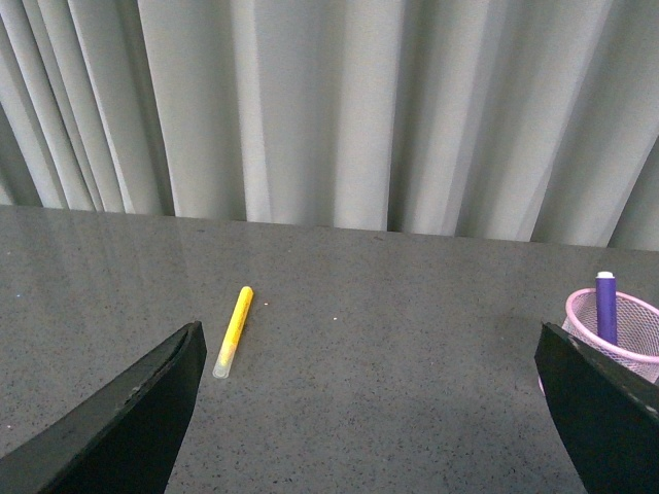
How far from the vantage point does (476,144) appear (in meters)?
0.61

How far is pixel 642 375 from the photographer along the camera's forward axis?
32.9 centimetres

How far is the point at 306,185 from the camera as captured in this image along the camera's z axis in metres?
0.65

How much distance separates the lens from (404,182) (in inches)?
25.88

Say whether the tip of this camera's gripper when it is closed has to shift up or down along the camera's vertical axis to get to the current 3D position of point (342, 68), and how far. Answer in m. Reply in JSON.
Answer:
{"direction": "up", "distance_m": 0.273}

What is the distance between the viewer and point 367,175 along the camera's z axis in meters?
0.62

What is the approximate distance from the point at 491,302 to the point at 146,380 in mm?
509

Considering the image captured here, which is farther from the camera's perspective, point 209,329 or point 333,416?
point 209,329

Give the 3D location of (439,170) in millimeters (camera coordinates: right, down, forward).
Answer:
(163, -123, 610)

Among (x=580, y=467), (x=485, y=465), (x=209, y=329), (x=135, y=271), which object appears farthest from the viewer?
(x=135, y=271)

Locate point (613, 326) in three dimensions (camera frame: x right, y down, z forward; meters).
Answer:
(0.257, 0.067, 0.369)

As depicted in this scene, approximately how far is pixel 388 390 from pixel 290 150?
0.37 m

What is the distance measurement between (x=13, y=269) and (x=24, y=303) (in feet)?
0.30

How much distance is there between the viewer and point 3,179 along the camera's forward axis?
2.257ft

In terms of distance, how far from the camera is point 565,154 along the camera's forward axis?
61.3 centimetres

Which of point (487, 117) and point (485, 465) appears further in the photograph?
point (487, 117)

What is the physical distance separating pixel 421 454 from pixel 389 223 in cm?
42.2

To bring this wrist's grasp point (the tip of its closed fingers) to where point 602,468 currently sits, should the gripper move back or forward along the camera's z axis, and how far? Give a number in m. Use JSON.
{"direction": "back", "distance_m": 0.022}

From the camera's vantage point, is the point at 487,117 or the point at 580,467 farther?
the point at 487,117

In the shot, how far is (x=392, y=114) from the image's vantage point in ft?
1.88

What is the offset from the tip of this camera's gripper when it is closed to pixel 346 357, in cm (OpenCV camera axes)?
(0.9, 8.8, 32.7)

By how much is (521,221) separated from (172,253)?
538 millimetres

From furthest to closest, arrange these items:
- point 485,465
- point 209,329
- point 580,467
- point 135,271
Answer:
point 135,271 → point 209,329 → point 485,465 → point 580,467

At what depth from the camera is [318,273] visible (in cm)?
56.2

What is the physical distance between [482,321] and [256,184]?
38.0cm

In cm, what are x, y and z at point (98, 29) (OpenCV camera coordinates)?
(-29.4, -28.5, 51.8)

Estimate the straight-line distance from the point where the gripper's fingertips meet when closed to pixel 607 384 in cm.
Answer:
5.0
